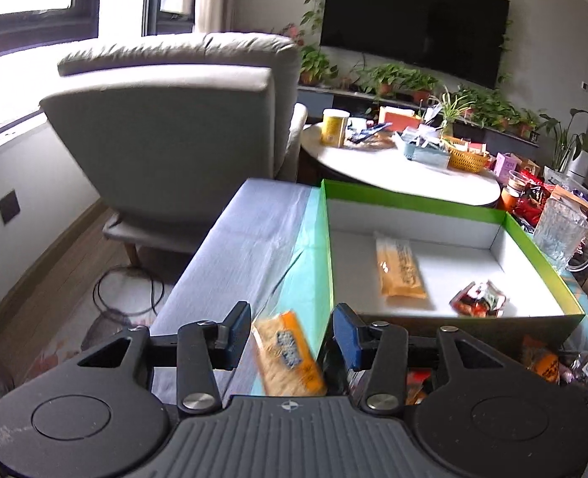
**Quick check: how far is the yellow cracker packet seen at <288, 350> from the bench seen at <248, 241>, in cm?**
19.3

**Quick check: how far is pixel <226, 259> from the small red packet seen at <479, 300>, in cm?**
28.6

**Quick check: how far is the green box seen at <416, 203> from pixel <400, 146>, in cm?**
73.4

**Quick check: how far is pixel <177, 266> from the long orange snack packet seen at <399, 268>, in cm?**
90.6

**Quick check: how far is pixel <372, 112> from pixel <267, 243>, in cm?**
221.2

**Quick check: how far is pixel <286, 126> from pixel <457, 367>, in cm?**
70.6

